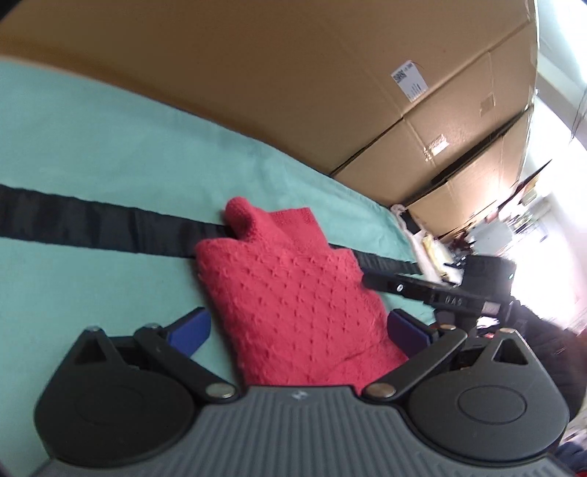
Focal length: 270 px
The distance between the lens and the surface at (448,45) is 27.9 cm.
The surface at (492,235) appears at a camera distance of 172.5 cm.
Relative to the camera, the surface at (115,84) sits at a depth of 19.3 cm.
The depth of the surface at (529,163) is 120.9 cm.
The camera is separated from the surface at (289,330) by 16.8 cm.
